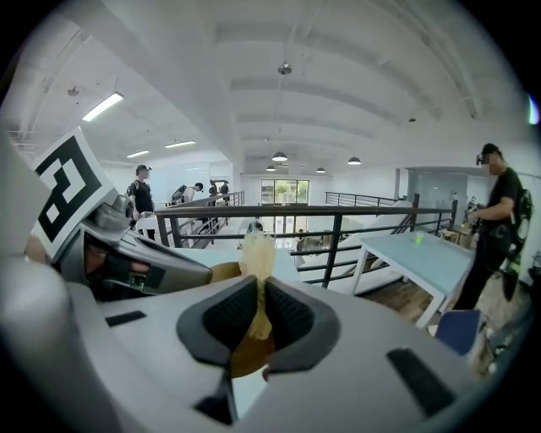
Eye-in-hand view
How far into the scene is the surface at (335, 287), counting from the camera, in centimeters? 115.3 centimeters
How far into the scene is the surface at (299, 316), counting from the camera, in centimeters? 6.5 centimeters
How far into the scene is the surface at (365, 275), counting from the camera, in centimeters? 131.8 centimeters
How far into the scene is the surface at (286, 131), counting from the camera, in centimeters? 431.0 centimeters
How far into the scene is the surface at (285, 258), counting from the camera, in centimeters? 71.3 centimeters
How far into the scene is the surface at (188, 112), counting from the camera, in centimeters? 120.9 centimeters
